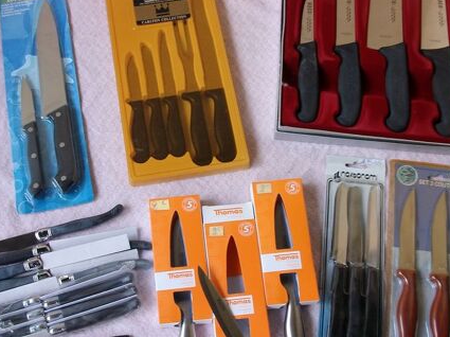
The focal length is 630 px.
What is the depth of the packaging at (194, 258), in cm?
79.5
